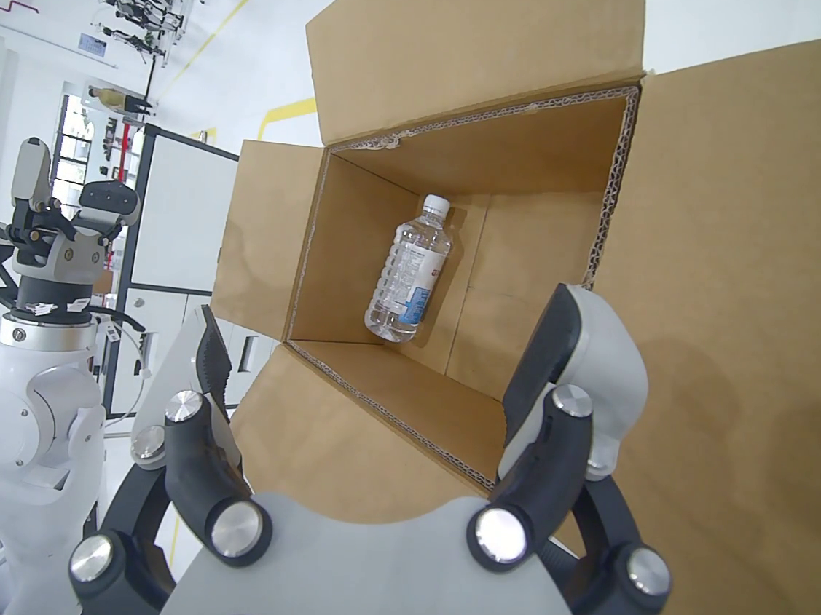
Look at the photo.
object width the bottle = 6.5 cm
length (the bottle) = 18.3 cm
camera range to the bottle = 41.6 cm
